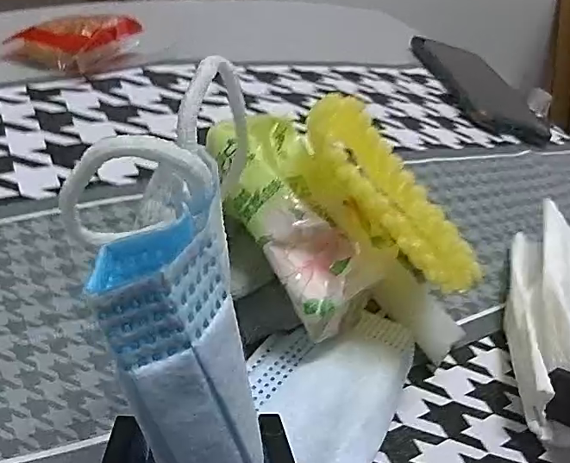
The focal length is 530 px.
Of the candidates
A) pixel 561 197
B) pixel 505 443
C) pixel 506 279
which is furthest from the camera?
pixel 561 197

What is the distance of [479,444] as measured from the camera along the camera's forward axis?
0.530ft

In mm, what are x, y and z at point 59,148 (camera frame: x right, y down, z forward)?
(-106, -42, 236)

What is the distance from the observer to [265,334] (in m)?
0.161

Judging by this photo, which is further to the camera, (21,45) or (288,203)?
(21,45)

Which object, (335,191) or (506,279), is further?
(506,279)

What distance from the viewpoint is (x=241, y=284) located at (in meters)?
0.155

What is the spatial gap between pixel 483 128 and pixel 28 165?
12.14 inches

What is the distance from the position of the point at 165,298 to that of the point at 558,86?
236.8 cm

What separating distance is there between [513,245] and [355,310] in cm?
12.0

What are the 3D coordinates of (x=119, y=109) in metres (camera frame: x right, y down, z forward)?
(-0.088, -0.068, 0.275)

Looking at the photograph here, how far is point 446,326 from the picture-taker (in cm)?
18.1

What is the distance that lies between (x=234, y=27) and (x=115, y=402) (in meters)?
0.350

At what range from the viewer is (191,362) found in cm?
6.3

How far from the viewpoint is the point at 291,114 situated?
307mm

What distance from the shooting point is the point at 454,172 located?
0.306 m

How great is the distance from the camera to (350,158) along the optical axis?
13.8cm

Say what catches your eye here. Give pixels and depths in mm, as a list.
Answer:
- upright pale blue face mask [184,350]: 62 mm
